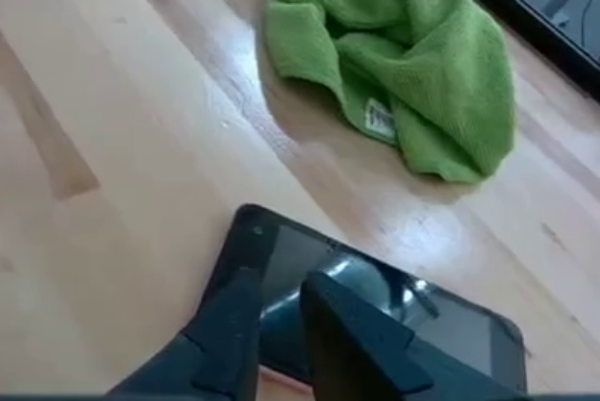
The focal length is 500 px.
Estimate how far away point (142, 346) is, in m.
0.187
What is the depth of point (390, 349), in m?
0.070
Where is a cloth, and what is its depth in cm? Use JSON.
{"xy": [395, 43], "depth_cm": 31.2}
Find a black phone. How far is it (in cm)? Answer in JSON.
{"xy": [273, 246], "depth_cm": 22.1}
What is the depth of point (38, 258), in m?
0.194
